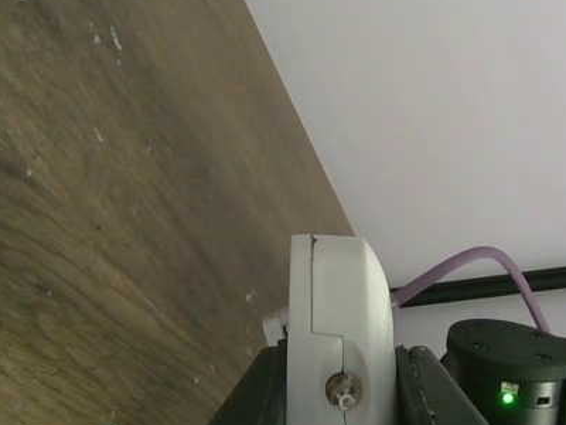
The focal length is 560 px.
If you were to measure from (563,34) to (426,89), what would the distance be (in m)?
0.175

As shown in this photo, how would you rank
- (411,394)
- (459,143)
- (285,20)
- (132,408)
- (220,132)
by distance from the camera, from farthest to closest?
(459,143) → (285,20) → (220,132) → (132,408) → (411,394)

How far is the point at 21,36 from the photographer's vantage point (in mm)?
283

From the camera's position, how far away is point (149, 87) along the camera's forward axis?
15.11 inches

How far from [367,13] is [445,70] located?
126 mm

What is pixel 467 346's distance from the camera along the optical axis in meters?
0.246

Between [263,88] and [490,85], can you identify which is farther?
[490,85]

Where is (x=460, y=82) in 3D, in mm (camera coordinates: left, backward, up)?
(-225, -675, 164)

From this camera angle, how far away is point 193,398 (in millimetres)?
379

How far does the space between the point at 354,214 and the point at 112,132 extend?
1.949ft

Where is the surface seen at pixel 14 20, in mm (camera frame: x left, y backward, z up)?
(131, -281, 95)

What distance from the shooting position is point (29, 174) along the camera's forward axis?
0.276 m

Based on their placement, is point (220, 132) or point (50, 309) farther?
point (220, 132)

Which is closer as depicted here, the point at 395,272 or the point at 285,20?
the point at 285,20

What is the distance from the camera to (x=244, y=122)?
529mm

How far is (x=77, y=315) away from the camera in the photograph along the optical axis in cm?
29.2

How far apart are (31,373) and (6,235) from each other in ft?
0.203

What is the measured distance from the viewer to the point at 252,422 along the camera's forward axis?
68mm

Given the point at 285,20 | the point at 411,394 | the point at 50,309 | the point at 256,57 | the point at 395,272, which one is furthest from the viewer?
the point at 395,272

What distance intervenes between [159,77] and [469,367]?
0.283m

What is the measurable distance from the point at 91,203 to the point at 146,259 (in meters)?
0.056

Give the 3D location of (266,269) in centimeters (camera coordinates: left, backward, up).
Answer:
(1.4, -52.6, -5.3)

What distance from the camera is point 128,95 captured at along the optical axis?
0.359 meters
